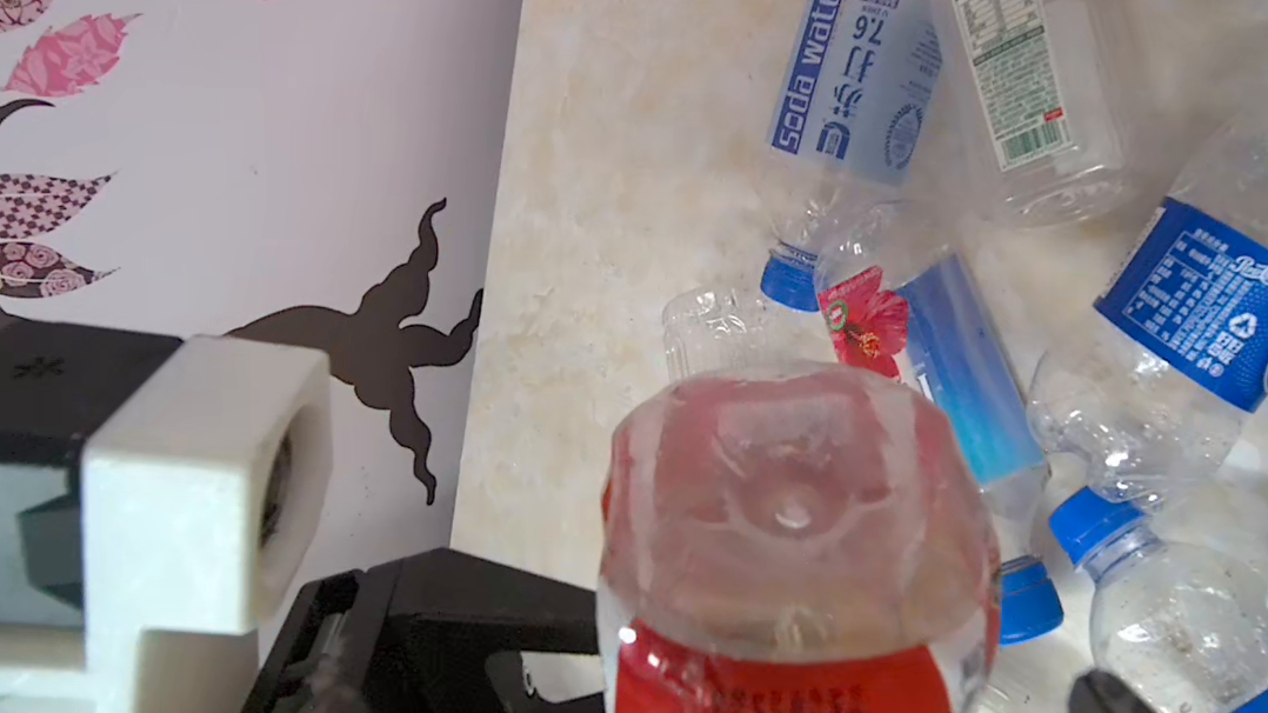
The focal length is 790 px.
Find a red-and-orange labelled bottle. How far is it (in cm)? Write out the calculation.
Location: (799, 601)
Opposite edges: (606, 693), (983, 685)
Span in pixels = √((983 − 606)² + (693 − 685)²) = 377 px
Actual span ≈ 5.0 cm
Distance = focal length × actual span / span in pixels = 790 × 5.0 / 377 = 10.5 cm
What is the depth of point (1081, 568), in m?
0.280
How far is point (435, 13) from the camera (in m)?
0.652
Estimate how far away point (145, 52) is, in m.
0.523
